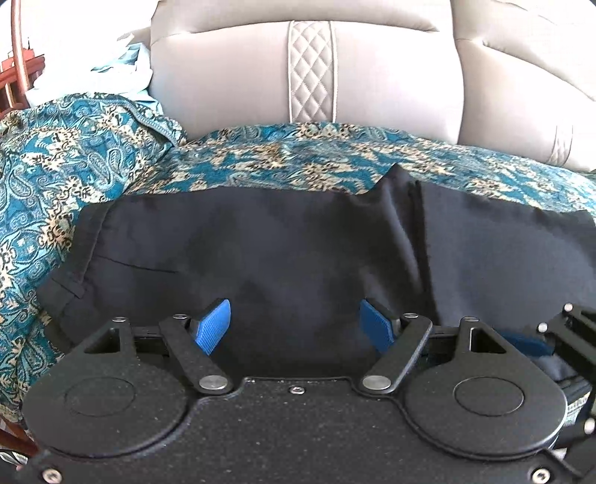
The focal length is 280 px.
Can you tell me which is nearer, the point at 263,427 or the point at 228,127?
the point at 263,427

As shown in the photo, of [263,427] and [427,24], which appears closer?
[263,427]

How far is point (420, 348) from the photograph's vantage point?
0.074 meters

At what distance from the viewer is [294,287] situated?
0.697ft

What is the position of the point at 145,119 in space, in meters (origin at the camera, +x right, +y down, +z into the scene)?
(-0.289, -0.218, 0.435)

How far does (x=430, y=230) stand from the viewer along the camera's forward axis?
23.3cm

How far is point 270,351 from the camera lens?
0.585 ft

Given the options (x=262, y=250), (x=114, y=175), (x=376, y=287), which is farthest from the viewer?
(x=114, y=175)

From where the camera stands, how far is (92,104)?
34.3cm

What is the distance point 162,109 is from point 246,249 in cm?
45.3

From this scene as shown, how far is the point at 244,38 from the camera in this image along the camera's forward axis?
42.9 cm

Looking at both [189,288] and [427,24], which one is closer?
[189,288]

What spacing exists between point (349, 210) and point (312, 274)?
7.6cm

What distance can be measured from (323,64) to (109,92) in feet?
1.332

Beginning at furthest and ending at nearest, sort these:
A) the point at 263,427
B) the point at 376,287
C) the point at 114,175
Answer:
the point at 114,175, the point at 376,287, the point at 263,427

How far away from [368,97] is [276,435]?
0.531m

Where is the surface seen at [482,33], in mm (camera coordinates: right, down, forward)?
(427, -463, 398)

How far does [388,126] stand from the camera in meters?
0.492

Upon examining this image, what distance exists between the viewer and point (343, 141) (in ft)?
1.448

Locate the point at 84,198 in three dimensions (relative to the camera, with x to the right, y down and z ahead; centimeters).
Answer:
(-30.0, -5.0, 30.2)

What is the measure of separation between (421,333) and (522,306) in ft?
0.655

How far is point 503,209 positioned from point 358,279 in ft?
0.662

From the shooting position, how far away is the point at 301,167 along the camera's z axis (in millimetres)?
364
